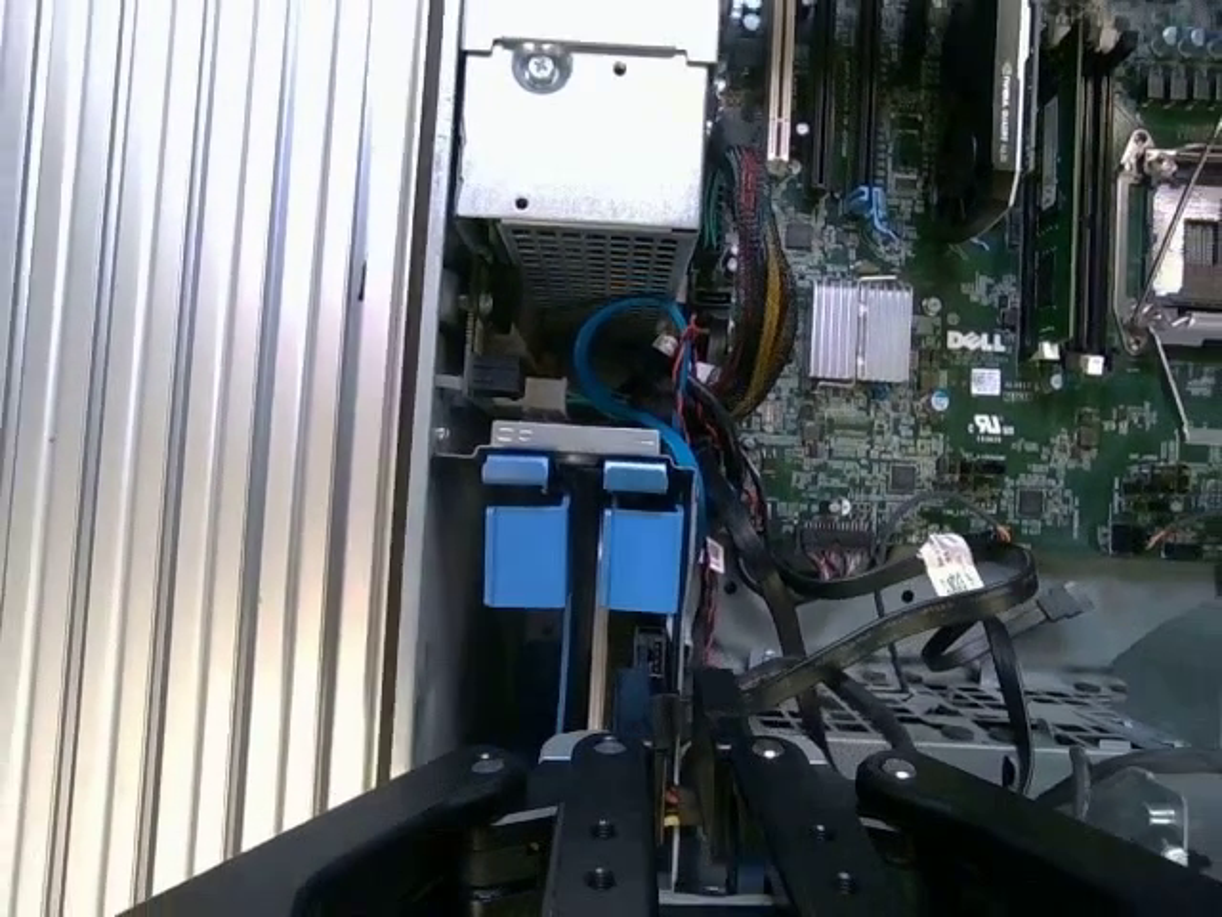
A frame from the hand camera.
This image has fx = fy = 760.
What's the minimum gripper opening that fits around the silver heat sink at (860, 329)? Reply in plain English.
Best guess: 44 mm.
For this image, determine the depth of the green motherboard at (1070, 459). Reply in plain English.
334 mm from the camera.
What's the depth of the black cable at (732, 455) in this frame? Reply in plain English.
Close to 261 mm.
